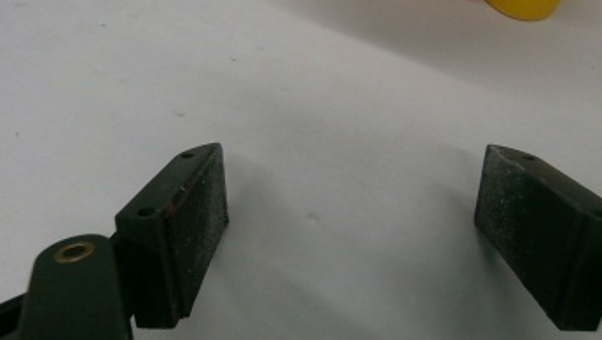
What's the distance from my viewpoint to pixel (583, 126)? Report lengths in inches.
4.5 in
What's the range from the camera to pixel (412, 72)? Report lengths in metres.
0.126 m
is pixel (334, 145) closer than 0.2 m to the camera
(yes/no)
yes
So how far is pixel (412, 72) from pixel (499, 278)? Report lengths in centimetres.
7.0 cm
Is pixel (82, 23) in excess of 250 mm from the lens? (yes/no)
no
